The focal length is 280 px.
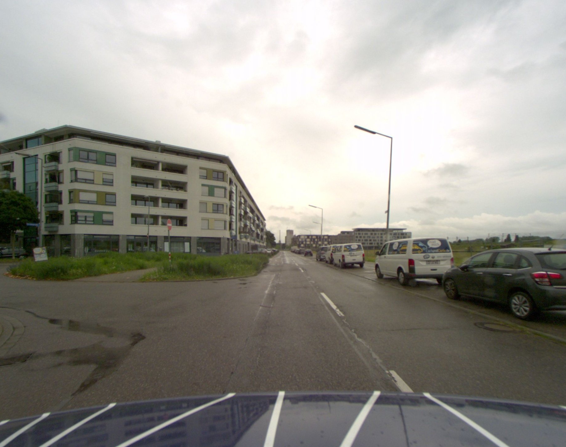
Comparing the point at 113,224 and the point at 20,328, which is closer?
the point at 20,328

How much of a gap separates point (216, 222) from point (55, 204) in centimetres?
2203

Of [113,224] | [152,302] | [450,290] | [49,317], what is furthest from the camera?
[113,224]

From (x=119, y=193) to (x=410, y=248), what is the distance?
4143cm

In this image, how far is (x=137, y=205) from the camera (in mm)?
44695

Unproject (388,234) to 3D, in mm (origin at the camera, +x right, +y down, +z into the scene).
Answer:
(6527, 707, 17514)

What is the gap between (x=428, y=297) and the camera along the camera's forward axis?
9471 millimetres

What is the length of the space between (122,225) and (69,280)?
3066 cm

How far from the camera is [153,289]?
11148mm

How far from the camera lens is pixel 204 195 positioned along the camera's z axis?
47.8 meters

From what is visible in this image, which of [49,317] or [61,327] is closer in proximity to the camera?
[61,327]

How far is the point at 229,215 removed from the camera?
51.7 m

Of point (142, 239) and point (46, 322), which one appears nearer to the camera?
point (46, 322)

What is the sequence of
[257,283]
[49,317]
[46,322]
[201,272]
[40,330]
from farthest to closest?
[201,272] → [257,283] → [49,317] → [46,322] → [40,330]

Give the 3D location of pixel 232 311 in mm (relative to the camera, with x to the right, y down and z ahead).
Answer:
(-1360, 2378, 7393)

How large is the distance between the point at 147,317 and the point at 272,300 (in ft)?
12.0

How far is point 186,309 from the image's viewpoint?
785 centimetres

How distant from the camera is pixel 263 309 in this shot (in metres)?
7.57

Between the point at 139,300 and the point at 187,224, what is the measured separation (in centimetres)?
3850

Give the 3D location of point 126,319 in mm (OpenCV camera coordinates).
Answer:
(-3841, 2368, 6723)

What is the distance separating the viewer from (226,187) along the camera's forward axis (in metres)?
50.0

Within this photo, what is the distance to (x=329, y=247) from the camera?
2974cm

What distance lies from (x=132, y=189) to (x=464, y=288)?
44128 mm
